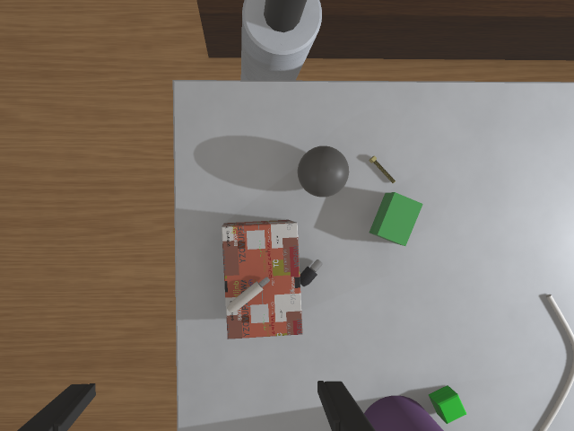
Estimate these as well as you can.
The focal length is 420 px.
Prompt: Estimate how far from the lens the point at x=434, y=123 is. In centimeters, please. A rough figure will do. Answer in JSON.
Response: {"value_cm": 51}

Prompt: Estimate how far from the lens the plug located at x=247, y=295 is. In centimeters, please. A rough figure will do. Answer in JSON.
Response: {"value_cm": 40}

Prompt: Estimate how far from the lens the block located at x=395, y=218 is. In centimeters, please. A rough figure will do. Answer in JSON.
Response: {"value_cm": 48}

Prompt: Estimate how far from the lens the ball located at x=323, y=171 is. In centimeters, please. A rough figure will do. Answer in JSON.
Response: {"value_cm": 44}

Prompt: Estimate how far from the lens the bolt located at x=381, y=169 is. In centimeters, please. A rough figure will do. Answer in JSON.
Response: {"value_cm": 50}

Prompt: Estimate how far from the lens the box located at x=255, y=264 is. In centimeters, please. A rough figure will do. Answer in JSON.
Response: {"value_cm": 41}

